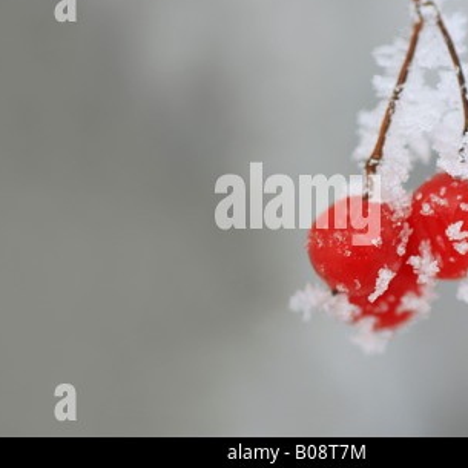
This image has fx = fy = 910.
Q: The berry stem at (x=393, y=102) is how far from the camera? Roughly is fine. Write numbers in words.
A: Eighty-four millimetres.
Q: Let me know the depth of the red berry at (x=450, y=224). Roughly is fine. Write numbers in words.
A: Eighty-two millimetres.
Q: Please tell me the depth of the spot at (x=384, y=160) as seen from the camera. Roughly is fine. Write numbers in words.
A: Eighty-five millimetres.
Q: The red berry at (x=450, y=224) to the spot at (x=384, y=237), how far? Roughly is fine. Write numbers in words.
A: Six millimetres.
